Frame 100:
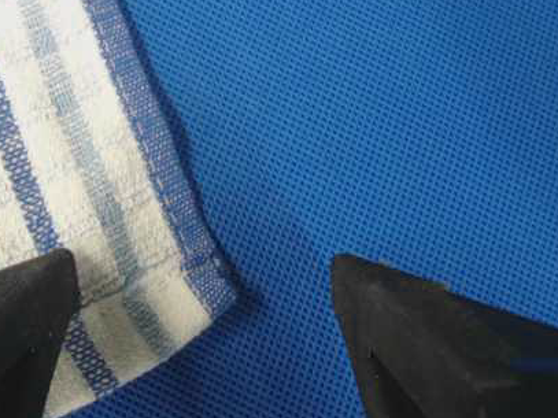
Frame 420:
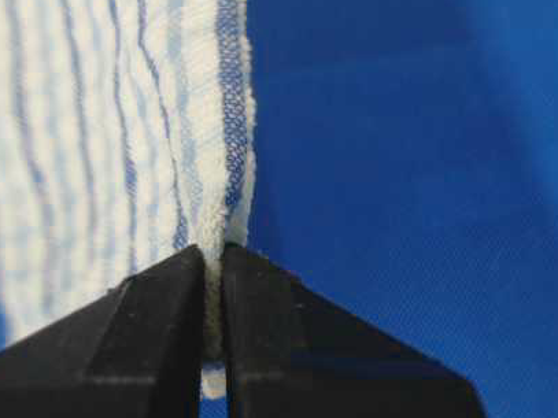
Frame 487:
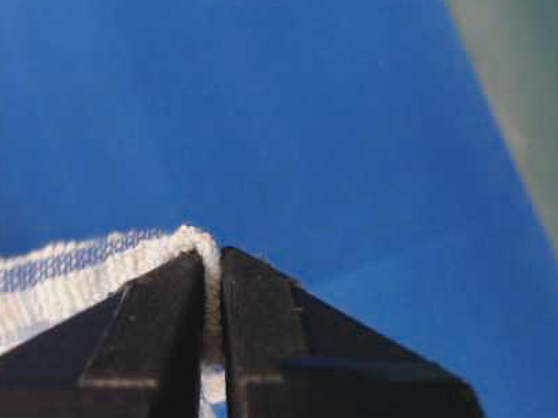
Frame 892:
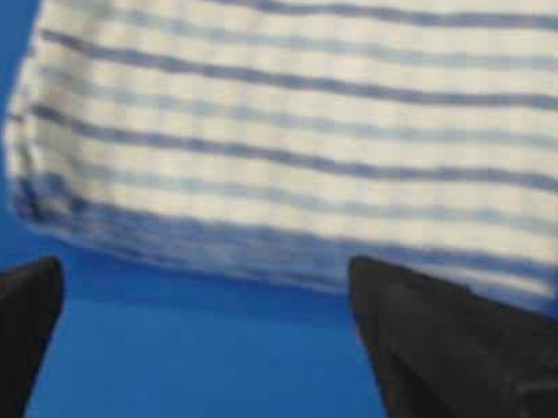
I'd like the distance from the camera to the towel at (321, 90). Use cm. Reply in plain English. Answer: It's roughly 29 cm from the lens.
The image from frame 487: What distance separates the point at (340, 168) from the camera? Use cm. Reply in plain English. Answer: Roughly 36 cm.
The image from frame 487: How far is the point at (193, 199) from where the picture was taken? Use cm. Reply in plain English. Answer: It's roughly 34 cm from the lens.
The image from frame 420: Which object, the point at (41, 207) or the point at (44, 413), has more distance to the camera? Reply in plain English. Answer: The more distant is the point at (41, 207).
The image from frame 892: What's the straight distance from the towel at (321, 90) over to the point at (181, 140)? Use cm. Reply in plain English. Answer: approx 5 cm
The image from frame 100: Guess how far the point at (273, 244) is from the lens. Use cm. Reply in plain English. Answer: About 18 cm from the camera.
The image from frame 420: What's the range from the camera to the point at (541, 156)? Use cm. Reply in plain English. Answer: 29 cm from the camera.
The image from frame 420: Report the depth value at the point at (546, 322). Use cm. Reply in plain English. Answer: Approximately 27 cm.
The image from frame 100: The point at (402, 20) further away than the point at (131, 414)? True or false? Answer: true
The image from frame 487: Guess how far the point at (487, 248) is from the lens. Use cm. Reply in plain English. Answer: That's 37 cm.
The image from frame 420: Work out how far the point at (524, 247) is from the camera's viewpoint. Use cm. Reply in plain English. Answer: About 28 cm from the camera.
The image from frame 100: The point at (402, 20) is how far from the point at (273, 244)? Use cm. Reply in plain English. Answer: Around 6 cm, point to point.
